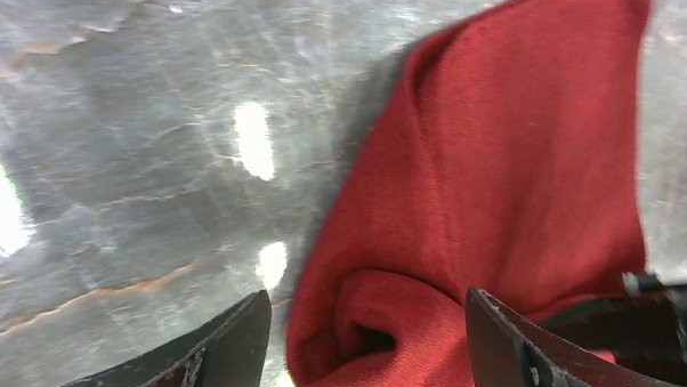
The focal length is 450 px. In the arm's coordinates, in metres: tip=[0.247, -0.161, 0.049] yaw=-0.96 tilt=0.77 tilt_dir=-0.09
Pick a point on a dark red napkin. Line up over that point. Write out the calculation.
Dark red napkin: pixel (491, 182)
Where the gripper would land: (316, 267)
Offset right in the picture ≈ 0.098 m
Offset up in the picture ≈ 0.024 m
Picture right, in the arm's axes = (cos(yaw), sin(yaw)) = (cos(-0.96), sin(-0.96)) = (0.574, -0.819)
Picture up, in the arm's axes = (-sin(yaw), cos(yaw)) = (0.819, 0.574)
Move = offset right × picture right + offset up × picture up = 0.098 × (0.574, -0.819) + 0.024 × (0.819, 0.574) = (0.076, -0.066) m
New position = tip + move = (0.247, -0.161) + (0.076, -0.066) = (0.323, -0.227) m
Distance to move = √(0.076² + (-0.066)²) = 0.101 m
Lined up before the move (within 0.02 m)? 0.101 ≥ 0.02, so no
